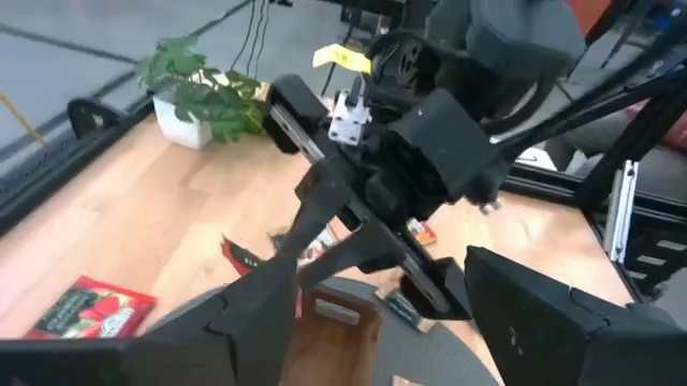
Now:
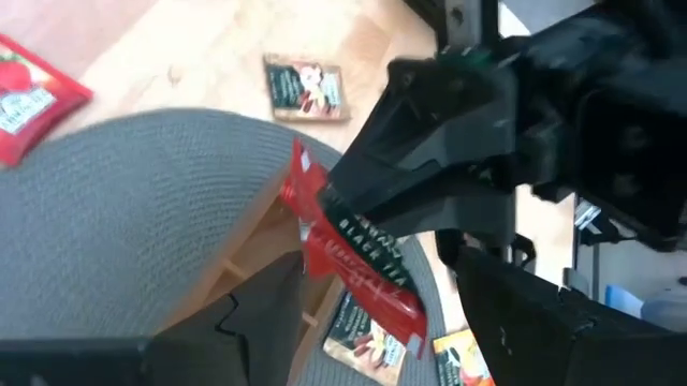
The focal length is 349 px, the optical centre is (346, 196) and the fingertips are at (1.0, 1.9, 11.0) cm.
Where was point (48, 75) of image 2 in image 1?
[129, 297]
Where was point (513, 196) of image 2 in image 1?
[393, 223]
